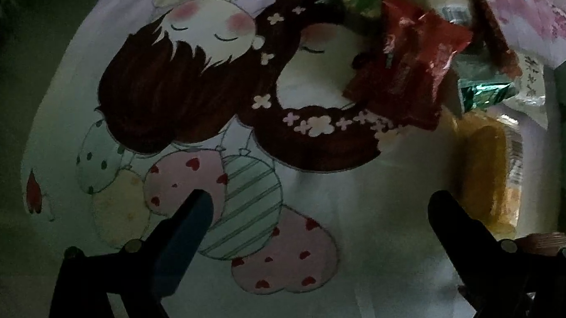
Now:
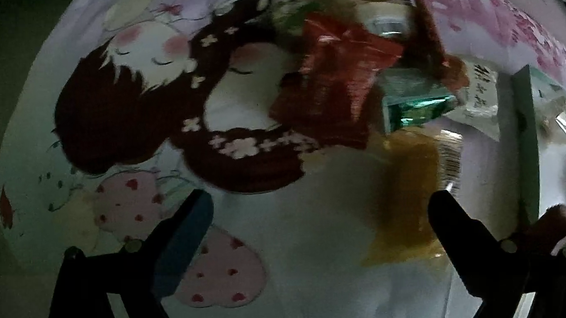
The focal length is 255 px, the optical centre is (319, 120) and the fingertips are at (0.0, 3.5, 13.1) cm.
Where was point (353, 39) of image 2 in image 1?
[426, 23]
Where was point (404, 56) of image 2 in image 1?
[471, 42]
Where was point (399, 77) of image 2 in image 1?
[467, 62]
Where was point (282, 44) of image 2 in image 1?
[351, 25]
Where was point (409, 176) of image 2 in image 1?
[480, 156]
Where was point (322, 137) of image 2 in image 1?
[397, 116]
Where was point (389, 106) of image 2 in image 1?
[463, 88]
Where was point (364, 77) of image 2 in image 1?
[444, 59]
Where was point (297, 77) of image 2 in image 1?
[378, 56]
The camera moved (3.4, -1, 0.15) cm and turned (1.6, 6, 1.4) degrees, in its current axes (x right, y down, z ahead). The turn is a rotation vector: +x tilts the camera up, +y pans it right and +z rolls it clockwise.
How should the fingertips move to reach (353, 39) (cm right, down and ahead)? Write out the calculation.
Match in image 1: (426, 23)
Lens distortion: too large to triangulate
Depth ≈ 16.2 cm
Right of the camera ≈ 2.3 cm
Down from the camera ≈ -5.3 cm
From the fingertips = (right, down, depth) − fingertips = (2.3, -5.3, 16.2) − (0.0, 3.5, 13.1) = (2.3, -8.8, 3.1) cm
Between the fingers? no
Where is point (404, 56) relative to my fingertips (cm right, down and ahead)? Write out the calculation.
Match in image 1: (471, 42)
Lens distortion: too large to triangulate
Depth ≈ 19.4 cm
Right of the camera ≈ 6.9 cm
Down from the camera ≈ -5.1 cm
From the fingertips = (right, down, depth) − fingertips = (6.9, -5.1, 19.4) − (0.0, 3.5, 13.1) = (6.9, -8.6, 6.3) cm
Between the fingers? no
